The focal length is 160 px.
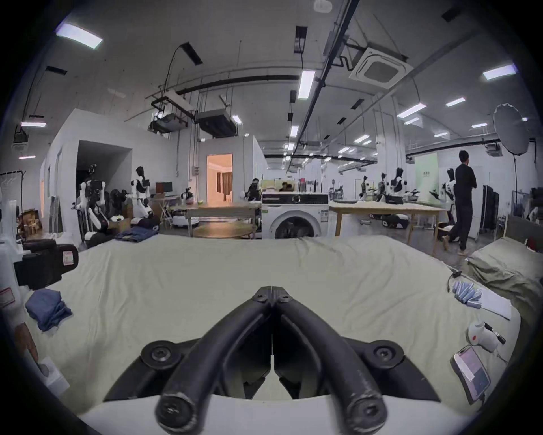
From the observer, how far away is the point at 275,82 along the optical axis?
15.904 feet

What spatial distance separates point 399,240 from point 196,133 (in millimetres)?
7493

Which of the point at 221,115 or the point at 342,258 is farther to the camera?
the point at 221,115

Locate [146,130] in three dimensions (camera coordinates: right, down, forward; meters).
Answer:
(-4.169, -2.900, 3.802)

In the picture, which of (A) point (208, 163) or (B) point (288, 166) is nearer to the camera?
(A) point (208, 163)

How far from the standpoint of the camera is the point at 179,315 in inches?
12.20

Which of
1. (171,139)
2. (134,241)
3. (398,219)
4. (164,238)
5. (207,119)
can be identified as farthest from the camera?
(171,139)

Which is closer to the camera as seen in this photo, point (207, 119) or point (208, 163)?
point (207, 119)

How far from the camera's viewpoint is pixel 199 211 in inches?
59.78

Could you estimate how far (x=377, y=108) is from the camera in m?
4.803

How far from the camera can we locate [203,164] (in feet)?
19.895

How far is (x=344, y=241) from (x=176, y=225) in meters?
3.851

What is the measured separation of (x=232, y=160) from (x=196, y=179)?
5.507 feet

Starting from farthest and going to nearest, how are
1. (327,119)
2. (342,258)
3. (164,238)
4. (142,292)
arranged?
(327,119), (164,238), (342,258), (142,292)

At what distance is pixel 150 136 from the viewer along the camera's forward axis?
402.5 centimetres

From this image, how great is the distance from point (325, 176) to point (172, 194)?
6872 mm

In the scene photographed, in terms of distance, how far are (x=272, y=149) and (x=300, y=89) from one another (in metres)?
5.358

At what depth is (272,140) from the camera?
8.231m

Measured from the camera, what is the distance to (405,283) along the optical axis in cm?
39.6

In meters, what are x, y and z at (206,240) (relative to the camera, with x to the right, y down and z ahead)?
(-0.410, 0.144, 0.955)

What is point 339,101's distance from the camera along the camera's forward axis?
232.86 inches

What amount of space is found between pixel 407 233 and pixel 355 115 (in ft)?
24.461

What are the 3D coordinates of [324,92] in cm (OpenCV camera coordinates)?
(227.5, -536.4, 527.9)
